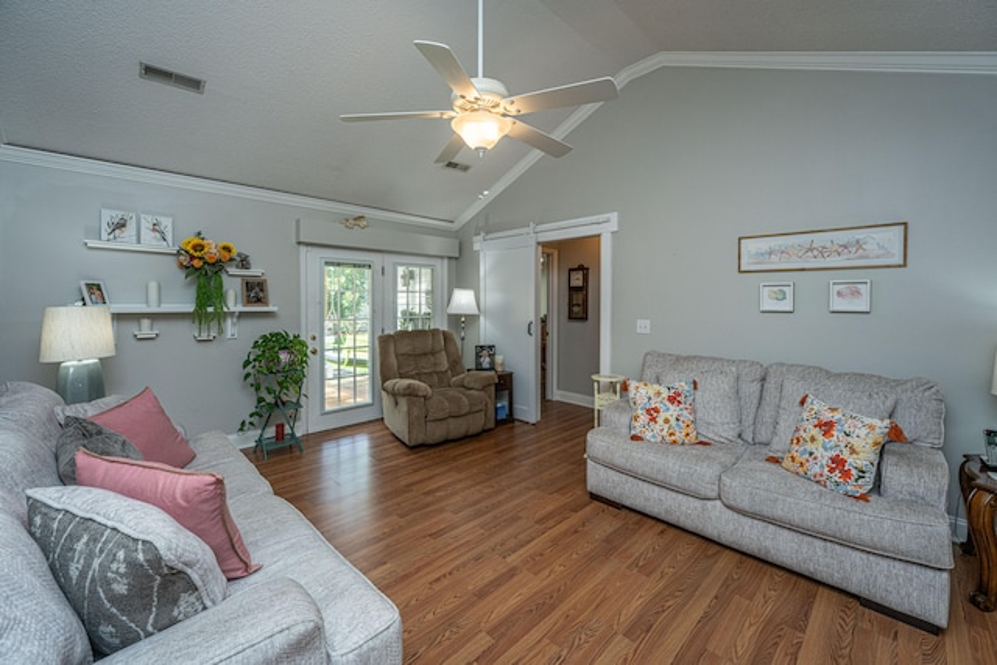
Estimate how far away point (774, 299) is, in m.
3.059
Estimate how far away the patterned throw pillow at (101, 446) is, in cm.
155.8
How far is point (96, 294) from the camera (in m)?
3.150
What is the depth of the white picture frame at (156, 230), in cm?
344.9
